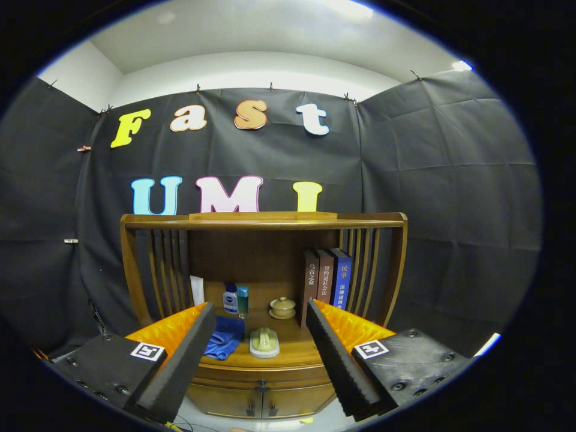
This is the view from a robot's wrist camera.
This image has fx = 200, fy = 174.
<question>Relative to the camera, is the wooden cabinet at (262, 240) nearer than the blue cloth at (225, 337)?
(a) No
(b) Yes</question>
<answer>(a)</answer>
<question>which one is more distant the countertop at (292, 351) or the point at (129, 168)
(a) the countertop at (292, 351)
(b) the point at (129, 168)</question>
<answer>(b)</answer>
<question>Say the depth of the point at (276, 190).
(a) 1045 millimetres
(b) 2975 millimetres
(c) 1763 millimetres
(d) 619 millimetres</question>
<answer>(a)</answer>
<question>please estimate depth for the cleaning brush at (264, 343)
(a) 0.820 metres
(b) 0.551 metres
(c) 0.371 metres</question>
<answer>(c)</answer>
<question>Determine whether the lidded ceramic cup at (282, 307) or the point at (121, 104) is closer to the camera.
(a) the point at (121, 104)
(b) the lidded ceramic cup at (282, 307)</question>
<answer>(b)</answer>
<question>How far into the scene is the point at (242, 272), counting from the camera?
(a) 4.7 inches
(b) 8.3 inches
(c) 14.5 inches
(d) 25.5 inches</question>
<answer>(d)</answer>
